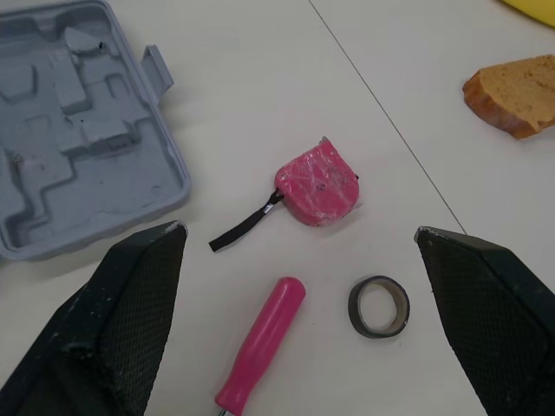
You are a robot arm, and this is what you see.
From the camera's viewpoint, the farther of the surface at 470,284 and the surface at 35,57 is the surface at 35,57.
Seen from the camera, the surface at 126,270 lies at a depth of 6.7cm.
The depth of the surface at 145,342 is 7.0cm.
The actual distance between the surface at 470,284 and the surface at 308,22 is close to 33.2cm.
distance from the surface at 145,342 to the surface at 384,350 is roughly 20.2cm
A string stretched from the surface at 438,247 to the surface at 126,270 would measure 7.7cm.
